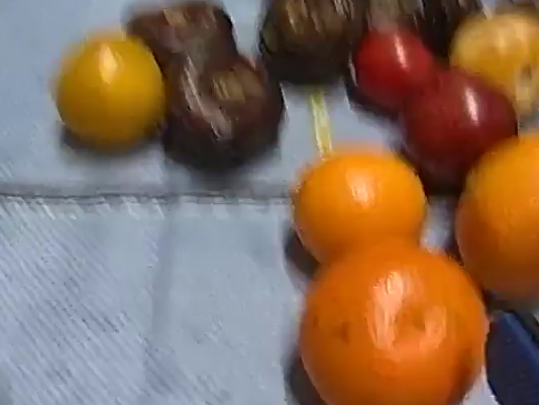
<question>Pushing the yellow fruit @ column 107, row 89 in a straight line until it touches the smooth orange @ column 393, row 321: which way does the yellow fruit @ column 107, row 89 travel in the camera's view, left or right?</question>
<answer>right</answer>
<question>In a per-half count of items, which half's total, left or right, does the smooth orange @ column 393, row 321 add to?</question>
<answer>right</answer>
<question>Would it be wrong to say the yellow fruit @ column 107, row 89 is in the right half of the picture?</question>
<answer>yes</answer>
<question>If this photo were rotated 180 degrees, which would then sit nearer the top edge, the yellow fruit @ column 107, row 89 or the smooth orange @ column 393, row 321?</question>
<answer>the smooth orange</answer>
<question>If the photo were a map with north at the top, would the smooth orange @ column 393, row 321 be south of the yellow fruit @ column 107, row 89?</question>
<answer>yes</answer>
<question>Would a camera move just long enough to touch the smooth orange @ column 393, row 321 be too short to touch the yellow fruit @ column 107, row 89?</question>
<answer>yes</answer>
